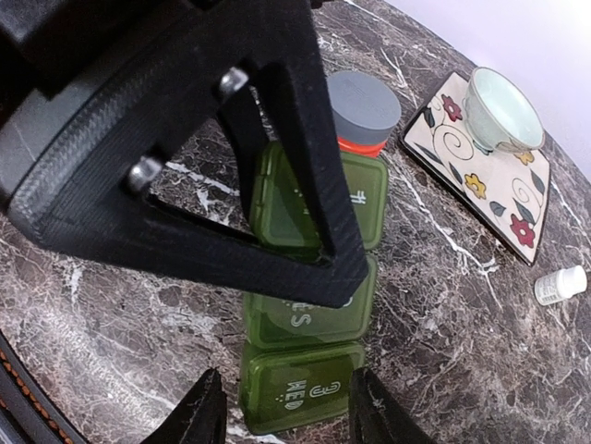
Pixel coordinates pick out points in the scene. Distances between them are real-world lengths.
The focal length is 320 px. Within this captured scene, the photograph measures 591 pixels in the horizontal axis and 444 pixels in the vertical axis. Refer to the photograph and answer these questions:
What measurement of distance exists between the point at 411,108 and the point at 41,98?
1.248 ft

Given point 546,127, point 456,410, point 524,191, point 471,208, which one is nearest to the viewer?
point 456,410

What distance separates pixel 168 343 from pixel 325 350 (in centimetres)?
15.3

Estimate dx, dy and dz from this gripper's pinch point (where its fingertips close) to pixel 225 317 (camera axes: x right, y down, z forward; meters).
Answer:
(-0.044, 0.016, 0.123)

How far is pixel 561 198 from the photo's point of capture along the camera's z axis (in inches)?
14.13

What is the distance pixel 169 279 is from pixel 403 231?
0.660 ft

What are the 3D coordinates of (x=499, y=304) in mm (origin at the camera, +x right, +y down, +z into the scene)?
(215, 83, 263)

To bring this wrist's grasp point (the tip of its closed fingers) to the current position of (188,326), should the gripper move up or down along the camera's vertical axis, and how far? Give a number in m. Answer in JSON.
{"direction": "down", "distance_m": 0.021}

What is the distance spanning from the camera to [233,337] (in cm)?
21.2

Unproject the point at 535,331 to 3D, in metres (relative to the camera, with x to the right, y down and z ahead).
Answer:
(0.274, 0.120, 0.260)

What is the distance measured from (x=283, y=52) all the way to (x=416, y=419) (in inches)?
10.56

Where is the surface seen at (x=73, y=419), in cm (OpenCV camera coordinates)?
(-15.4, 14.2, 16.1)

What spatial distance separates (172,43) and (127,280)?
0.211 metres

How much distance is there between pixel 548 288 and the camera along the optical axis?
257 mm

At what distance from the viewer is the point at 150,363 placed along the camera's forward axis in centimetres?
19.2

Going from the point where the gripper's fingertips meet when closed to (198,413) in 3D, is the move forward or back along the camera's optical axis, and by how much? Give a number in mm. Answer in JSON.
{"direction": "back", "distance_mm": 26}

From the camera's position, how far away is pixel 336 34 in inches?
14.87

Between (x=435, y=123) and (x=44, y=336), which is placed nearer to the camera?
(x=44, y=336)

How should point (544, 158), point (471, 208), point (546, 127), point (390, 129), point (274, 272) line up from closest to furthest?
point (274, 272), point (390, 129), point (471, 208), point (544, 158), point (546, 127)

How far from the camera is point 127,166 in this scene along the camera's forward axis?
43mm

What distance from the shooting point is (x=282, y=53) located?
0.169ft

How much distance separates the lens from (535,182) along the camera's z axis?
0.331 meters

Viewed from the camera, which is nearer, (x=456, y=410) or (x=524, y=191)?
(x=456, y=410)

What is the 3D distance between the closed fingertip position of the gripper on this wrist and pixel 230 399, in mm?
129

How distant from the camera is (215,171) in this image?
26.0 cm

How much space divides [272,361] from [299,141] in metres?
0.058

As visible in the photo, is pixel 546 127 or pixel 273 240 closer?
pixel 273 240
